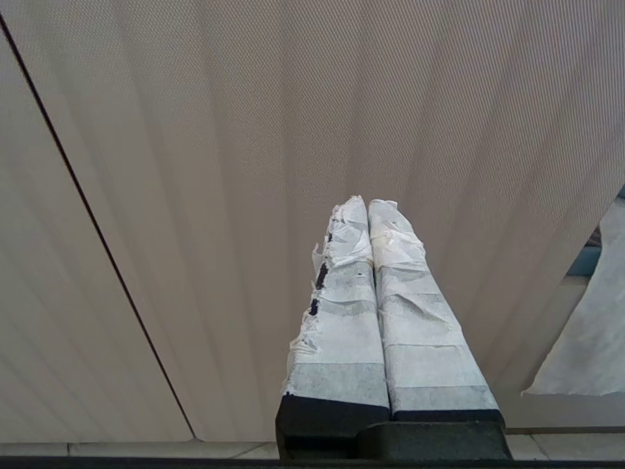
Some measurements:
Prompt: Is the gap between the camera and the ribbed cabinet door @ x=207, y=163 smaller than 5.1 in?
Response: no

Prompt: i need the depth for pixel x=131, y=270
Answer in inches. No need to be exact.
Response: 15 in

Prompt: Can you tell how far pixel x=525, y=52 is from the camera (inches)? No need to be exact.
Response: 10 in

